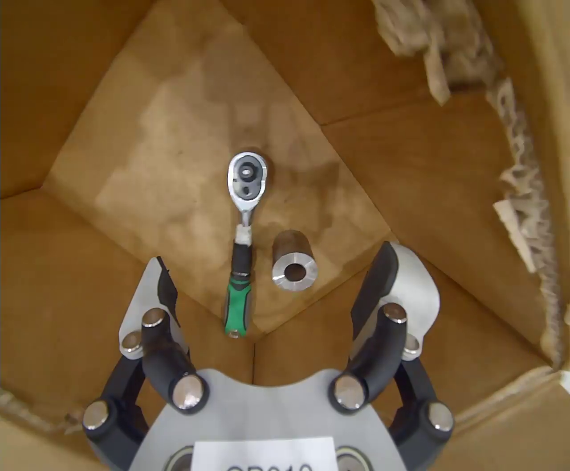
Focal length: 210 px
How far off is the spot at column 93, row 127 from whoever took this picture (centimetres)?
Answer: About 17.1 cm from the camera.
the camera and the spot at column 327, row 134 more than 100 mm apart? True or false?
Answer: True
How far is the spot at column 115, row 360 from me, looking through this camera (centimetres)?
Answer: About 15.3 cm.
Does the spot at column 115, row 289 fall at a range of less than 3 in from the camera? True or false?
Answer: False
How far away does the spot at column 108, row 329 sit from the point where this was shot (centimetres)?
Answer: 16.4 cm from the camera.
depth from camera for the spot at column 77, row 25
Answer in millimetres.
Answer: It's about 111 mm away.
